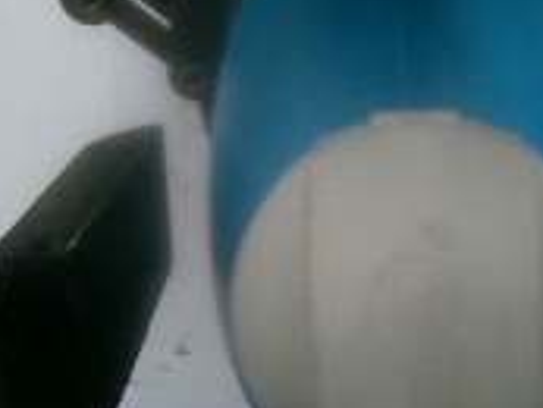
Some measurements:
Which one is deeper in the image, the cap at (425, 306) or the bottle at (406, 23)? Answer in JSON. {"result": "bottle"}
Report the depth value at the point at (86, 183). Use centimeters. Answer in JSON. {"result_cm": 10.2}
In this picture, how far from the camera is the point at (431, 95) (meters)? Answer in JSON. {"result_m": 0.052}
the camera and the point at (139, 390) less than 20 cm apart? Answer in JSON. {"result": false}
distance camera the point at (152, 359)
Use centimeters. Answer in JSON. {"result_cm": 39.3}
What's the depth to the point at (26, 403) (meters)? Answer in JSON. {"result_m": 0.095}
